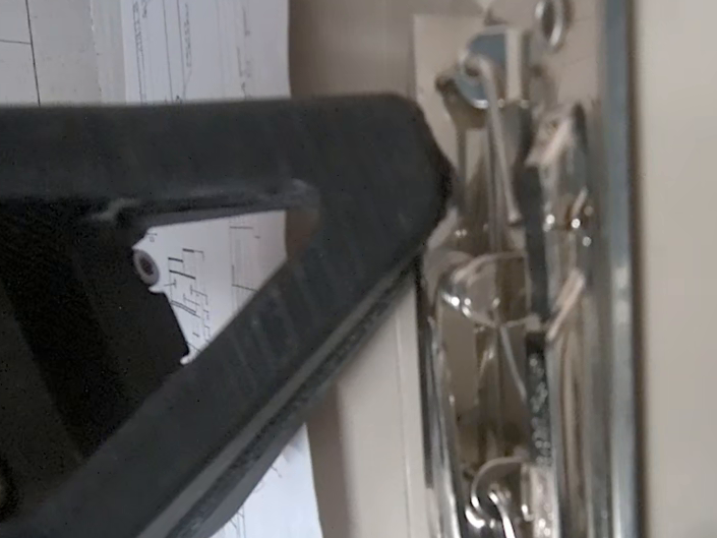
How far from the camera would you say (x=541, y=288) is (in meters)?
0.080

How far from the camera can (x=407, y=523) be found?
12.8 centimetres

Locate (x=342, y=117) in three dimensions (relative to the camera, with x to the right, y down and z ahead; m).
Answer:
(-0.001, -0.019, 0.099)

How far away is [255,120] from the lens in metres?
0.099

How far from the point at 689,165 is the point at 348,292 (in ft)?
0.177

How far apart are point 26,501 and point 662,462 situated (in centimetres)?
8.1

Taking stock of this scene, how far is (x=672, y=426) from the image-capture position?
0.061 meters

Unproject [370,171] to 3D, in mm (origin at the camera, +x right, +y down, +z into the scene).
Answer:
(3, -12, 99)

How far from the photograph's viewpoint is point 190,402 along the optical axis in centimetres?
9.6

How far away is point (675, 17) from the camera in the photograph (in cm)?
5.4

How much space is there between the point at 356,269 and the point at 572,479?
40 millimetres

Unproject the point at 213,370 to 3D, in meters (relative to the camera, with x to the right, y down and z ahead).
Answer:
(-0.018, 0.013, 0.097)

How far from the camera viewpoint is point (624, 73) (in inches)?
2.34

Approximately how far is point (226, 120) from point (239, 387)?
33 mm

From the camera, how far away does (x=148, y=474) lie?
9.5cm

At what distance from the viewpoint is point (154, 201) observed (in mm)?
100
